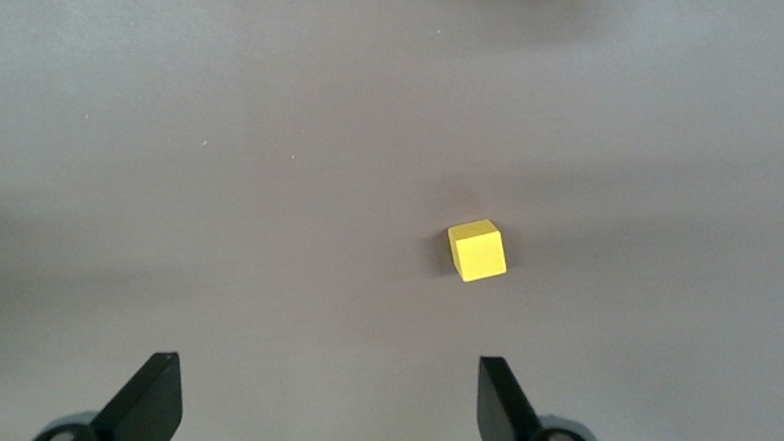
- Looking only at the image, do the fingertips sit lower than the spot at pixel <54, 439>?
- no
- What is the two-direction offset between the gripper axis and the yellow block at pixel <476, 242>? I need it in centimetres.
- 13.2 cm to the right, 4.7 cm down
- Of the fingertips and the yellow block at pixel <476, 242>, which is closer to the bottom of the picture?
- the fingertips
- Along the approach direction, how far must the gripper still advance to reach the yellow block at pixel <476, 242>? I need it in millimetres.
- 381 mm
